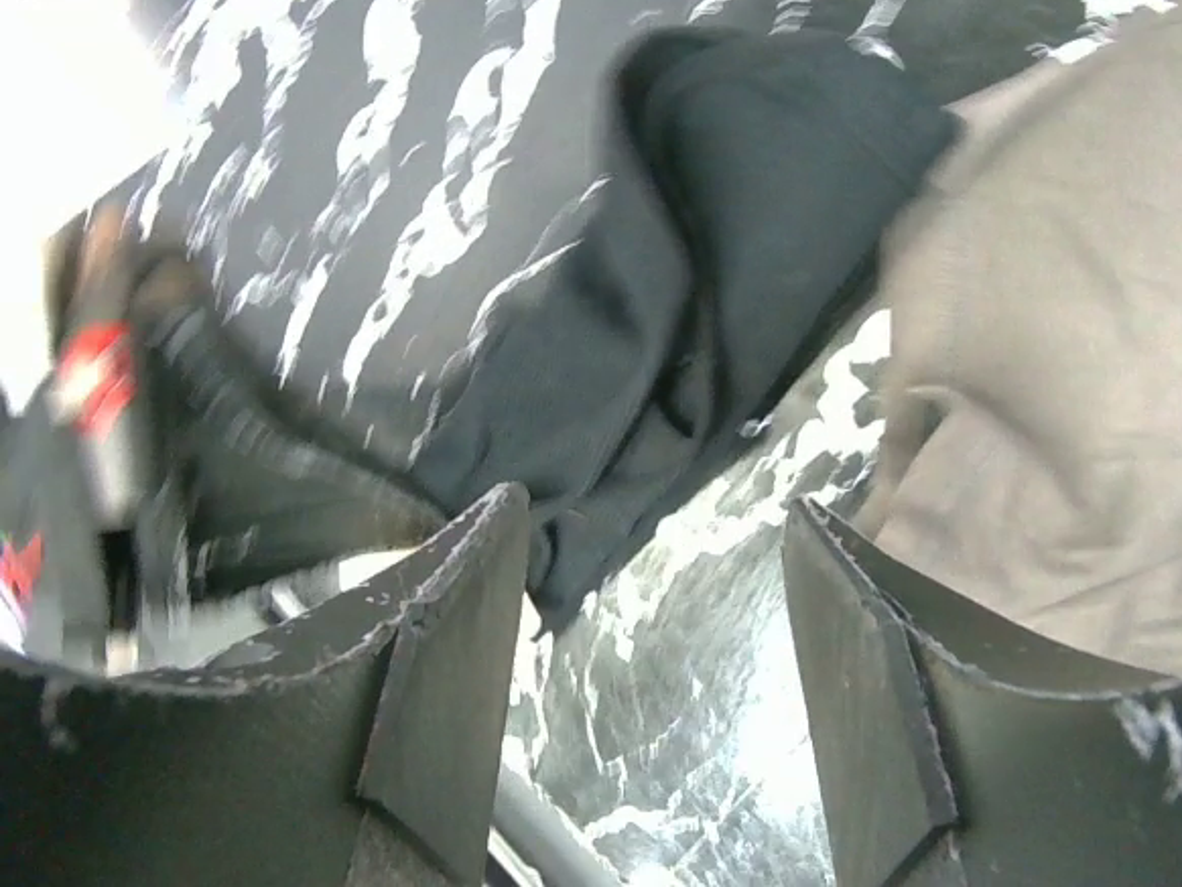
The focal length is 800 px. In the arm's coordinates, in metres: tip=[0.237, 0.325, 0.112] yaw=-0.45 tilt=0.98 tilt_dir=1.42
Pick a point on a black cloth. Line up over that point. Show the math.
Black cloth: at (760, 157)
Going straight down, the gripper lands at: (783, 485)
Gap right in the picture ~ -0.002 m
Gap up in the picture ~ 0.096 m
Picture right, in the arm's axes = (cos(yaw), sin(yaw)) = (cos(-0.45), sin(-0.45)) = (0.900, -0.435)
Picture up, in the arm's axes = (-sin(yaw), cos(yaw)) = (0.435, 0.900)
Move = gap right * picture right + gap up * picture up = -0.002 * (0.900, -0.435) + 0.096 * (0.435, 0.900) = (0.040, 0.087) m
Goal = tip + move = (0.237, 0.325) + (0.040, 0.087) = (0.277, 0.412) m
Distance to move = sqrt(0.040**2 + 0.087**2) = 0.096 m
Already lined up (within 0.02 m)? 0.096 >= 0.02, so no
